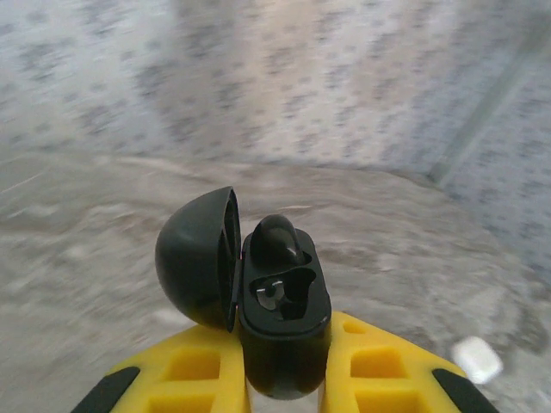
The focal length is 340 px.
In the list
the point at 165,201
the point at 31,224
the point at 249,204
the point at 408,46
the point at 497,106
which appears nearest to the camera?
the point at 31,224

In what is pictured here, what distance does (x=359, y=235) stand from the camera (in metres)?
0.52

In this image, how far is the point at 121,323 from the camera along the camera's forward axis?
0.933 feet

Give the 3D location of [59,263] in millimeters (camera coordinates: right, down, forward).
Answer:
(-201, 52, 306)

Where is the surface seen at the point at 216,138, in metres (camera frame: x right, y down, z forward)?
(-0.101, -0.109, 0.540)

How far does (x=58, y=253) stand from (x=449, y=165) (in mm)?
847

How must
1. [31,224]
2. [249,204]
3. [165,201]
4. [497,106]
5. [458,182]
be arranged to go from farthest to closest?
1. [458,182]
2. [497,106]
3. [249,204]
4. [165,201]
5. [31,224]

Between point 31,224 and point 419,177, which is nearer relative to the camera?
point 31,224

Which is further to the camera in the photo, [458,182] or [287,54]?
[458,182]

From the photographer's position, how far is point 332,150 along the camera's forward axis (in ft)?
2.21

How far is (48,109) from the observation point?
41.0 centimetres

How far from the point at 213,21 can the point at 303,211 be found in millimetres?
284

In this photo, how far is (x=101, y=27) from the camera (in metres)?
0.38

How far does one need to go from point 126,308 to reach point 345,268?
26.8 centimetres

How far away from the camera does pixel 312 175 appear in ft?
2.01

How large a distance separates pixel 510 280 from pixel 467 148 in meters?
0.37

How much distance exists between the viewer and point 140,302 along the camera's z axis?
1.001 feet

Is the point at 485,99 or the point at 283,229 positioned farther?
the point at 485,99

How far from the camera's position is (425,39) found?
59.1 centimetres

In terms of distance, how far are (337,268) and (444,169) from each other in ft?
1.89

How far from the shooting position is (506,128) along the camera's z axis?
74.7 centimetres

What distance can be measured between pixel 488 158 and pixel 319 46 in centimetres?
52.3

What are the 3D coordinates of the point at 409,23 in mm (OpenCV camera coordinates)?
(215, -304, 554)
